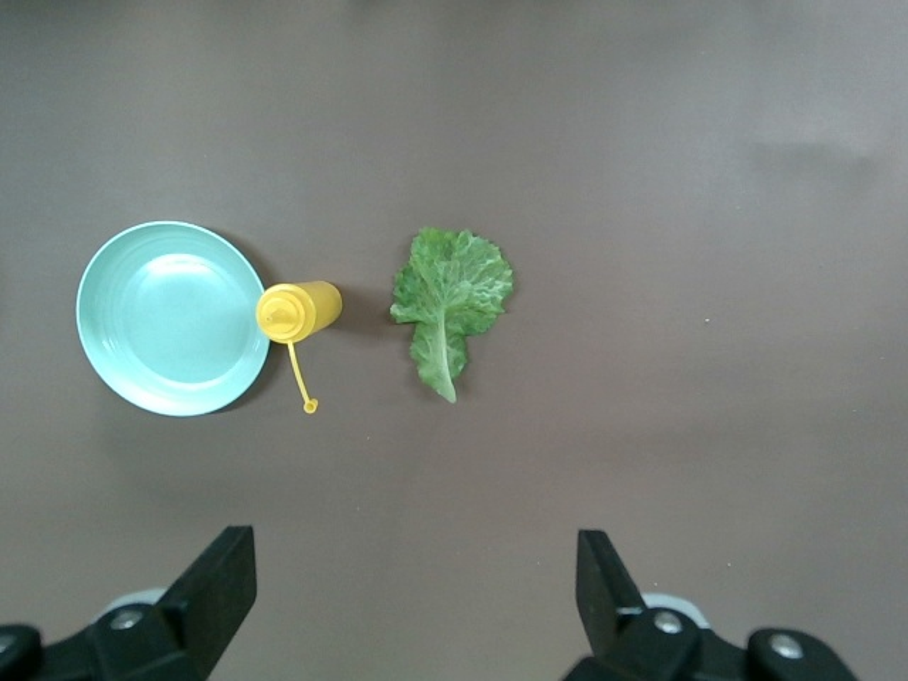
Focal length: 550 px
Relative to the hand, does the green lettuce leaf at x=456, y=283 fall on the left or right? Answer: right
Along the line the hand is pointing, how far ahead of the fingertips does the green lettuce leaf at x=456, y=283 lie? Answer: 39.9 centimetres
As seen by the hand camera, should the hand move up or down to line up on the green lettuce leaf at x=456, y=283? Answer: up
